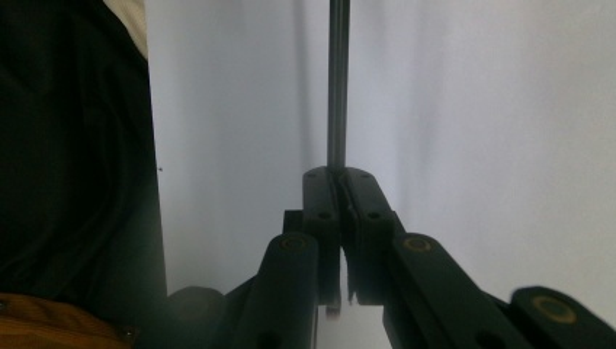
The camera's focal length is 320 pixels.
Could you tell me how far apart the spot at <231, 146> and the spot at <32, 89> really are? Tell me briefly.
Straight line: 15.4 cm.
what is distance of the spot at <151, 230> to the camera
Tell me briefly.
24.7 cm, roughly.
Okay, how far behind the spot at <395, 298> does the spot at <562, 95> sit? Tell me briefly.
About 7.8 cm further away.
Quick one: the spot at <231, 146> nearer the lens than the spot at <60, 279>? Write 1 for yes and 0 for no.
1
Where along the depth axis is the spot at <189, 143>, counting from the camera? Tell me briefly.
Approximately 17.2 cm.
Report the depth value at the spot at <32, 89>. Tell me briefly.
Around 20.9 cm.
